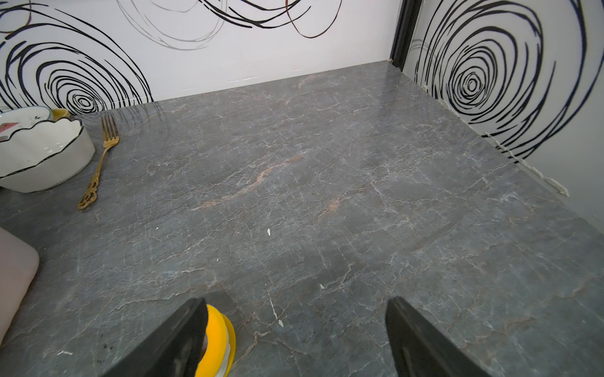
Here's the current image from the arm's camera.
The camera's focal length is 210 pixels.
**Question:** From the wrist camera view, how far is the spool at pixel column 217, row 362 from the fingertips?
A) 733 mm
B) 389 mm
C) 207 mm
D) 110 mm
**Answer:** D

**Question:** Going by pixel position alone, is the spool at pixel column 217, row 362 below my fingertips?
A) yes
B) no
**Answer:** A

